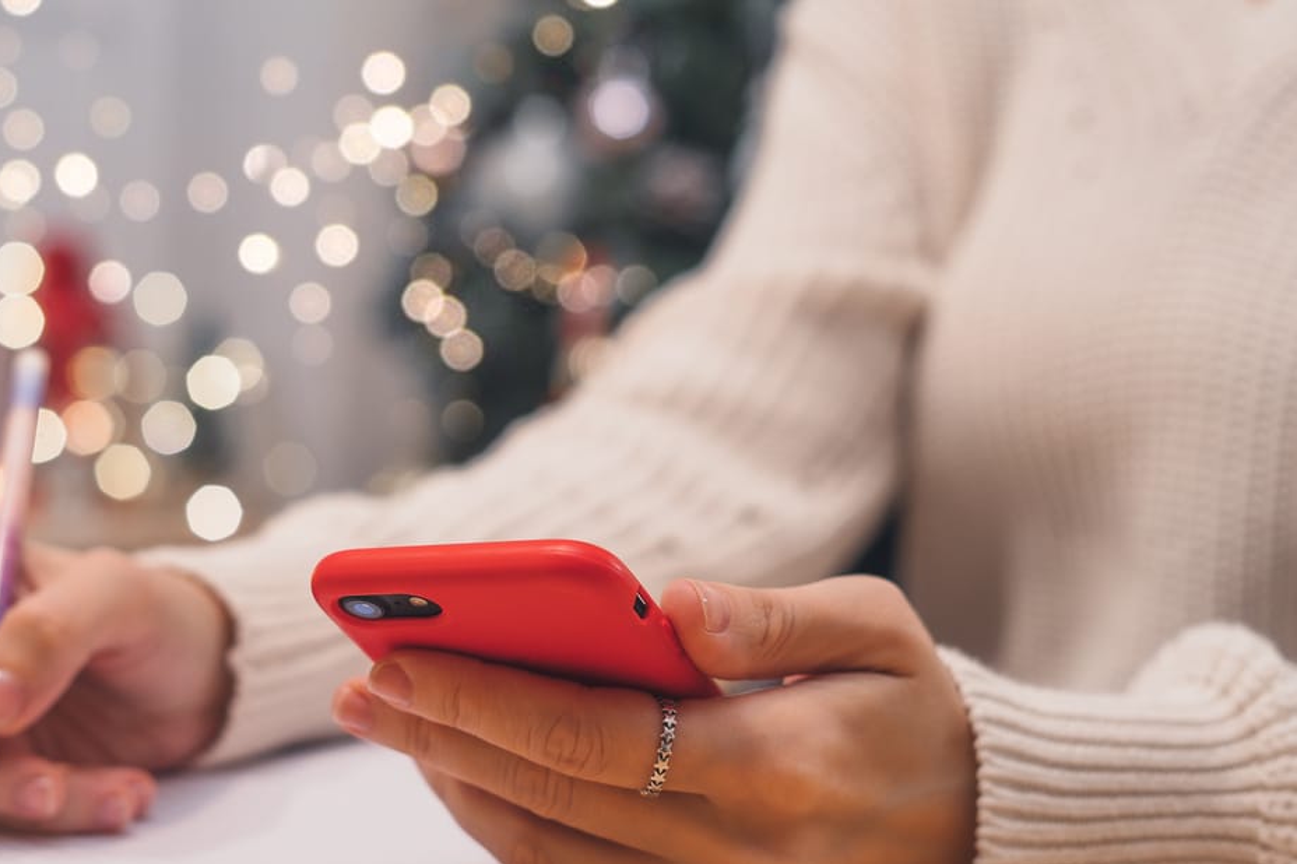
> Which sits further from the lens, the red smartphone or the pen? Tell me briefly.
Farther: the pen
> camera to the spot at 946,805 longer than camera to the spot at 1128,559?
no
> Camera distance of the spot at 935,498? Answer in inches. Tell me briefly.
Close to 33.1 in.
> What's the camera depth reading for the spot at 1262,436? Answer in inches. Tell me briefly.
Estimated at 29.0 in.
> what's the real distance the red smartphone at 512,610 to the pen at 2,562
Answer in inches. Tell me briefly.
Straight line: 7.7 in.
